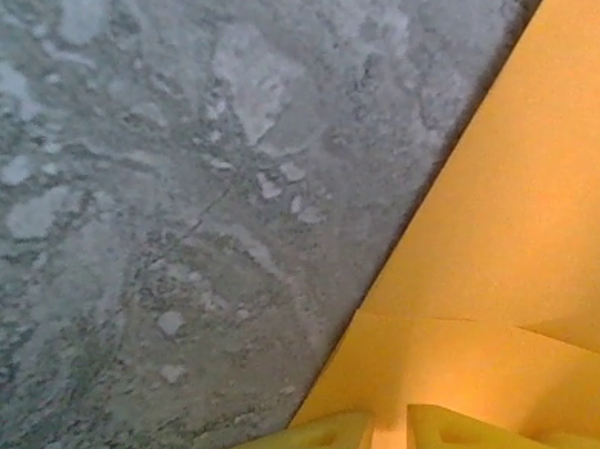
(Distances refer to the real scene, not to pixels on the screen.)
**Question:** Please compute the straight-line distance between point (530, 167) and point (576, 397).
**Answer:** about 66 mm

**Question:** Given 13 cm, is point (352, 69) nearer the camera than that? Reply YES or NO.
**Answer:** YES

